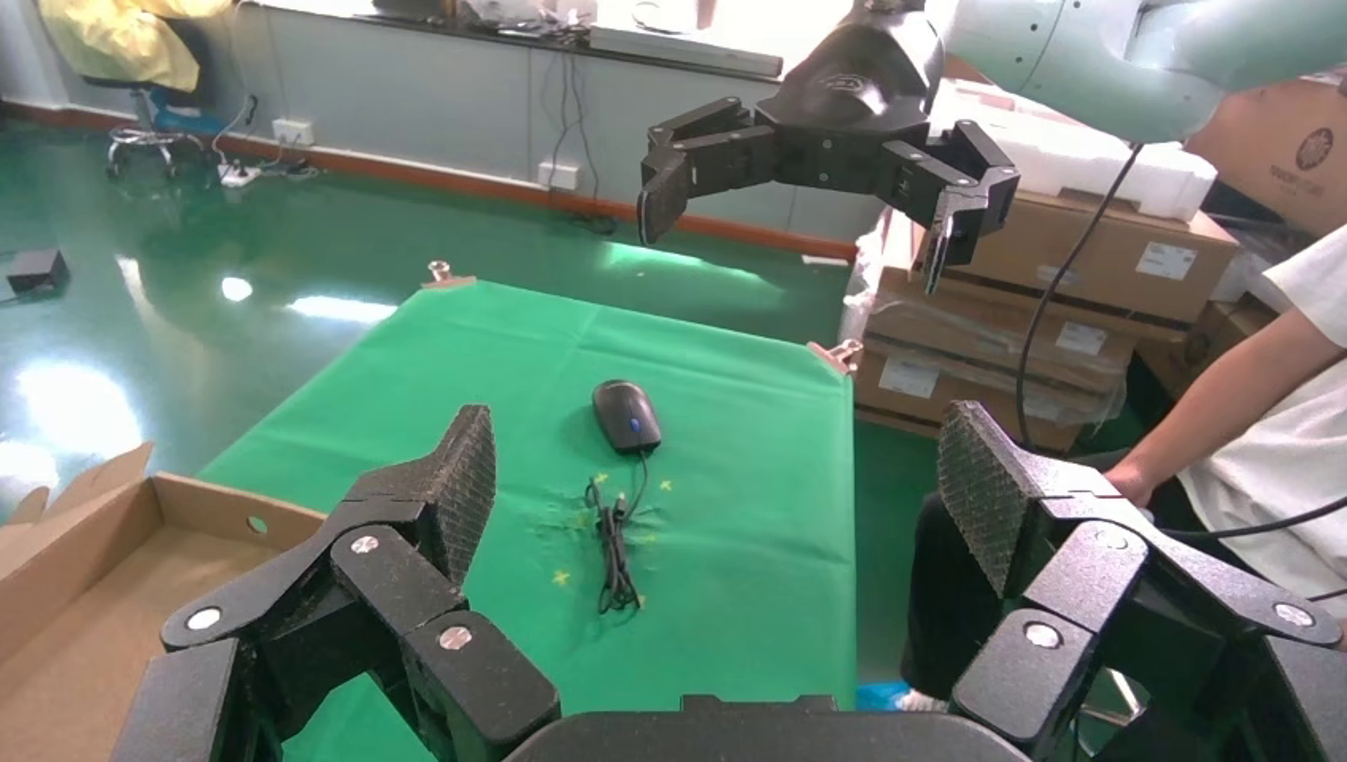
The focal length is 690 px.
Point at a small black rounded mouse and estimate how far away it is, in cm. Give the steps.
Pixel: (626, 416)
Endpoints: (600, 428), (652, 407)
Size in the image = √((652 - 600)² + (428 - 407)²) = 56 px
True size ≈ 5.8 cm
Depth = focal length × true size / size in the image = 690 × 5.8 / 56 = 71.5 cm
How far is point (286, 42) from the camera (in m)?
3.18
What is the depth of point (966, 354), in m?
1.86
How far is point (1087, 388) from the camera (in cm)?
181.7
